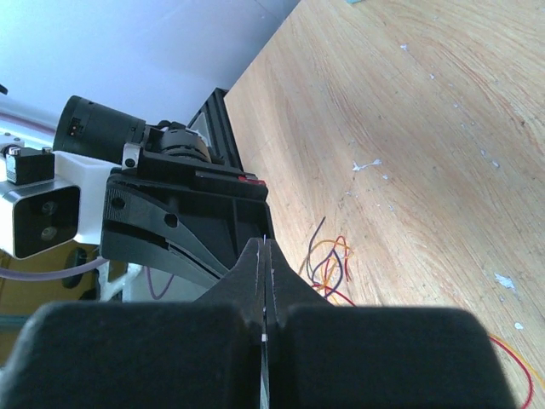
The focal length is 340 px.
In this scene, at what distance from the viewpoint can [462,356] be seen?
30 millimetres

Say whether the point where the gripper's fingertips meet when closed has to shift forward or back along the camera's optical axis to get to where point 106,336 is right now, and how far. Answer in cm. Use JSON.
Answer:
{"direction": "back", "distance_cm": 11.7}

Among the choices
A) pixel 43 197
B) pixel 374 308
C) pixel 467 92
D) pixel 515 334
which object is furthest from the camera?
pixel 467 92

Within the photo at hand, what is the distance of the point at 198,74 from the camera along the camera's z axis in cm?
75.6

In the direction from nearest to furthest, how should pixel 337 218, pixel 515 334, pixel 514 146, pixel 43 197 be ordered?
1. pixel 43 197
2. pixel 515 334
3. pixel 514 146
4. pixel 337 218

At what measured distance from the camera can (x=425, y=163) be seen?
0.357m

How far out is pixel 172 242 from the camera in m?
0.196

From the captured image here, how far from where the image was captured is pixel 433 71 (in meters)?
0.379

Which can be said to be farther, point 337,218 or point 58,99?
point 58,99

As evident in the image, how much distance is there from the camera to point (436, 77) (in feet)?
1.225

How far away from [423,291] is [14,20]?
2.521 ft

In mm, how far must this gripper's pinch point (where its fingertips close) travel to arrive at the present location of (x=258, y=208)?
78

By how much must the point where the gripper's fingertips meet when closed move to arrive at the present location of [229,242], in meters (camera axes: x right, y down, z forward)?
(-0.021, 0.004, 0.053)

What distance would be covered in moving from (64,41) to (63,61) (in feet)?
0.140

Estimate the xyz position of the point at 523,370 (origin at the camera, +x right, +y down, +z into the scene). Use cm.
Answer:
(19.0, 12.5, 25.3)

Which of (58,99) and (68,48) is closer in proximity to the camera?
(68,48)

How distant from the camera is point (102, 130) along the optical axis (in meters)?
0.254

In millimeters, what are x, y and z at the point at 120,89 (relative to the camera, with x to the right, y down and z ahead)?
(-339, -257, 731)

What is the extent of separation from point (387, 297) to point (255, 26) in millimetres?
618

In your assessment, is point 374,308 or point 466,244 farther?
point 466,244

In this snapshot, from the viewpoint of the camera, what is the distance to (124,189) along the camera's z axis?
7.57 inches

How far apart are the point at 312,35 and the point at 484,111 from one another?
34.5cm

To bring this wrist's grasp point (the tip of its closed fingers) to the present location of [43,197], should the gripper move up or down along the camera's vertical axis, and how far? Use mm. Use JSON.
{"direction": "up", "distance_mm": 23}

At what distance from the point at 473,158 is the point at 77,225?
1.125 ft

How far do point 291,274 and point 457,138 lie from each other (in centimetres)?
31.3

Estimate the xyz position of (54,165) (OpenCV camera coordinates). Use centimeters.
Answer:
(-13.7, -2.6, 20.7)

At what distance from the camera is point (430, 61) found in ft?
1.263
